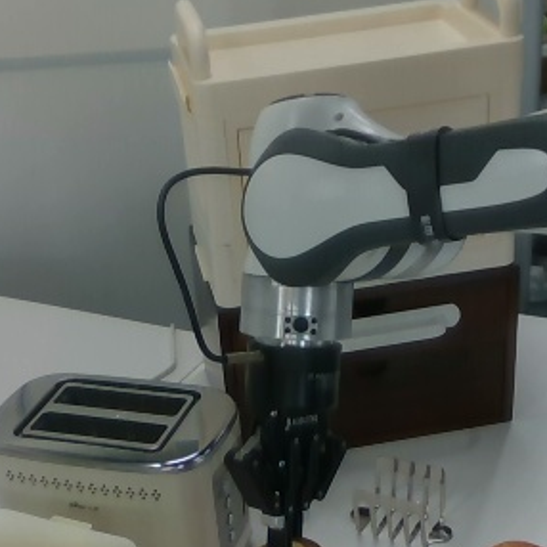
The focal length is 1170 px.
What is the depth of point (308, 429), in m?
0.94
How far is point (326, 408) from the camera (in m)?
0.91
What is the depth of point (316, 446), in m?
0.93
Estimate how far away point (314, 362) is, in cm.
89.0
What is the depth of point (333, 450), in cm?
96.3
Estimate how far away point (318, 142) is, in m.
0.74
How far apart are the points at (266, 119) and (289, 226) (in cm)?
15.8
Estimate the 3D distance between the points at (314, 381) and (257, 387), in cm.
4.5
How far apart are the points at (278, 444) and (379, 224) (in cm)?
24.8
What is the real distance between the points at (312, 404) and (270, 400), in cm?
3.2
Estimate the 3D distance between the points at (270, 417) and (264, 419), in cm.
0.5
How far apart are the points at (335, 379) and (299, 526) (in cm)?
12.7
